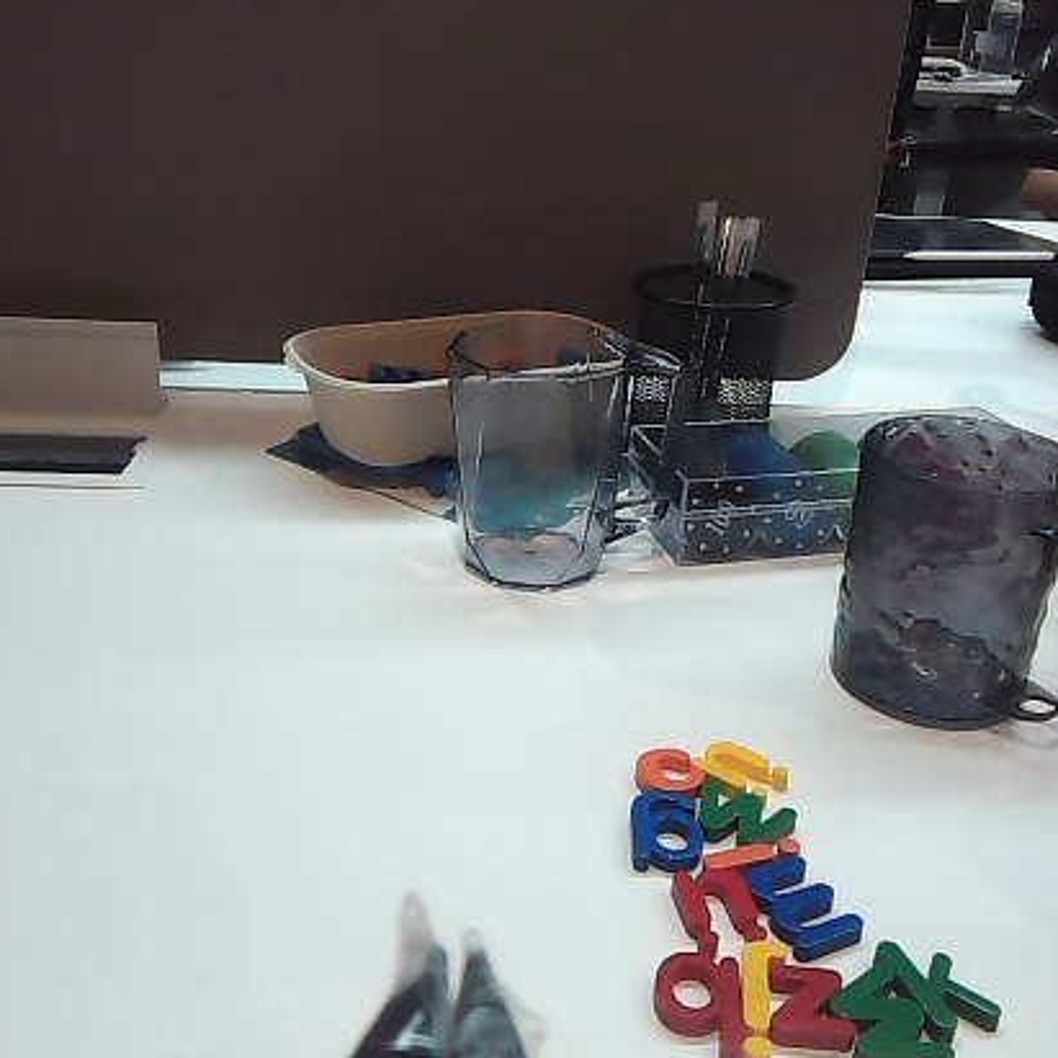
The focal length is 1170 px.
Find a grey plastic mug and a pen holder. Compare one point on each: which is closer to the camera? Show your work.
Grey plastic mug: pixel (966, 523), depth ~ 41.1 cm
Pen holder: pixel (714, 325), depth ~ 63.3 cm
Depths: 41.1 < 63.3
Closer: grey plastic mug
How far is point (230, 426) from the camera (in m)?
0.683
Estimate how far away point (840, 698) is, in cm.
45.7
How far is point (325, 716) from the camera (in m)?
0.426
